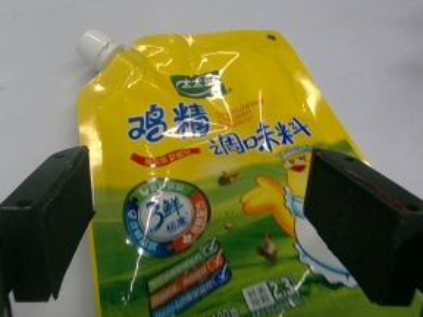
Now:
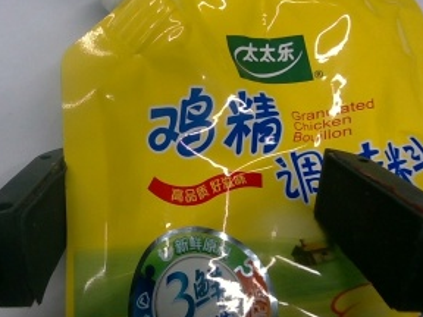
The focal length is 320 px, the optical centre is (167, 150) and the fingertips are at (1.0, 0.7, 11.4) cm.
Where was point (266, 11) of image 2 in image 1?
[194, 60]
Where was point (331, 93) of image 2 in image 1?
[238, 99]
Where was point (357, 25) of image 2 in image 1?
[250, 61]
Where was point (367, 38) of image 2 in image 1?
[257, 67]
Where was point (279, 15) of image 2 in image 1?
[202, 62]
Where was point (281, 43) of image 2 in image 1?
[204, 76]
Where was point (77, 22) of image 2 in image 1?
[82, 81]
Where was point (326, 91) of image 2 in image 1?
[236, 98]
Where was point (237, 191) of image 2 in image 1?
[185, 157]
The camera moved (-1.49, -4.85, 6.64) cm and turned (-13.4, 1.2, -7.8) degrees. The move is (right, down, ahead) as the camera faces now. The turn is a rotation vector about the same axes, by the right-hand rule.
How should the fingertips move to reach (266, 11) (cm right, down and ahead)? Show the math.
Same point in image 1: (194, 60)
Lens distortion: small
With the camera's turn undone = (194, 60) rotated by (13.4, -1.2, 7.8) degrees = (208, -23)
Disparity in x = 208 − 266 = -58 px
Pixels from centre = 208 − 167 = 41 px
Depth = (focal length × move right − pixels from centre × move ahead) ÷ disparity = (320 × (-1.49) − 41 × 6.64) ÷ (-58) = (-476.8 − 272.24) ÷ (-58) = -749.04 ÷ (-58) = 12.9 cm
Right of the camera = (x − centre x) × depth ÷ focal length = (266 − 167) × 12.9 ÷ 320 = 4.0 cm
Down from the camera = (y − centre y) × depth ÷ focal length = (11 − 150) × 12.9 ÷ 320 = -5.6 cm
From the fingertips = (right, down, depth) − fingertips = (4.0, -5.6, 12.9) − (1.0, 0.7, 11.4) = (3.0, -6.3, 1.5) cm
Would the fingertips close on that exact spot? no
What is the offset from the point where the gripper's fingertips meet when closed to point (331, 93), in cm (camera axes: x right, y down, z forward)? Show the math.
Same point in image 1: (238, 99)
Lens distortion: small
With the camera's turn undone = (238, 99) rotated by (13.4, -1.2, 7.8) degrees = (247, 29)
Disparity in x = 247 − 331 = -84 px
Pixels from centre = 247 − 167 = 80 px
Depth = (focal length × move right − pixels from centre × move ahead) ÷ disparity = (320 × (-1.49) − 80 × 6.64) ÷ (-84) = (-476.8 − 531.2) ÷ (-84) = -1008 ÷ (-84) = 12.0 cm
Right of the camera = (x − centre x) × depth ÷ focal length = (331 − 167) × 12.0 ÷ 320 = 6.2 cm
Down from the camera = (y − centre y) × depth ÷ focal length = (93 − 150) × 12.0 ÷ 320 = -2.1 cm
From the fingertips = (right, down, depth) − fingertips = (6.2, -2.1, 12.0) − (1.0, 0.7, 11.4) = (5.2, -2.8, 0.6) cm
Would the fingertips close on that exact spot? no
